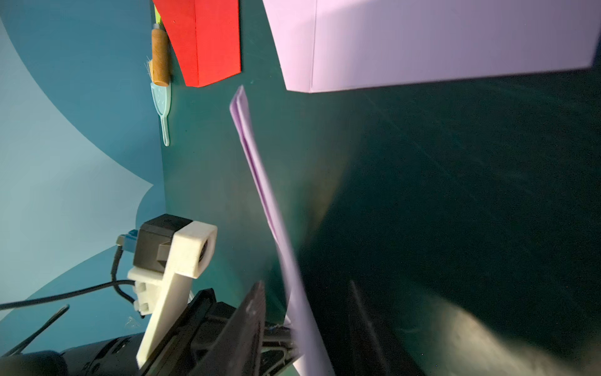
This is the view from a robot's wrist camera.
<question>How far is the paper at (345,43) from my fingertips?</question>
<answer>It's 12.0 cm.</answer>
